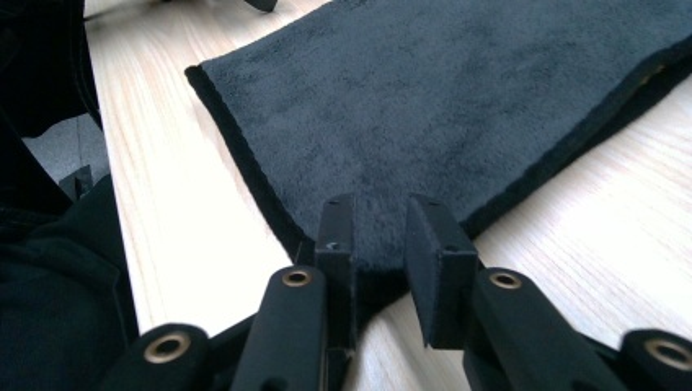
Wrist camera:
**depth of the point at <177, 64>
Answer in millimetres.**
260 mm

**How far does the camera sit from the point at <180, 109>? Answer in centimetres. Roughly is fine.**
23 cm

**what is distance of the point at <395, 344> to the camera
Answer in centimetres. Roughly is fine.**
12 cm

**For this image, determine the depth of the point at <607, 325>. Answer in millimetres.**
112 mm

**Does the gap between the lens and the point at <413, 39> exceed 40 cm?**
nope

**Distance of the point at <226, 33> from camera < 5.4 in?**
nope

